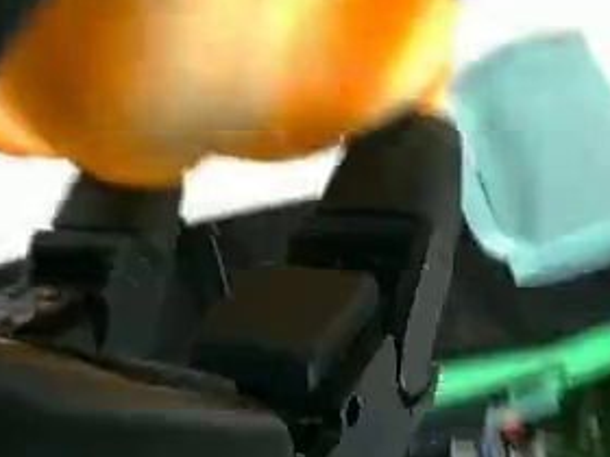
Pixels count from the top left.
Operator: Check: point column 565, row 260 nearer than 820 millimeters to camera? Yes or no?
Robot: yes
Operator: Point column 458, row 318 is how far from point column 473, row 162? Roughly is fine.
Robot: 485 millimeters
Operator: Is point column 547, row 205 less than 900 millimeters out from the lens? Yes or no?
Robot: yes
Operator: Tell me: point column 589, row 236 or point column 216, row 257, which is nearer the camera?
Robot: point column 589, row 236
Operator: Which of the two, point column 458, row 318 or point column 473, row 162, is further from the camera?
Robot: point column 458, row 318
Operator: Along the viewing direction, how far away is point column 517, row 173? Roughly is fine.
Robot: 372 millimeters
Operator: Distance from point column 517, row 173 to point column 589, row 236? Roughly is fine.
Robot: 41 millimeters
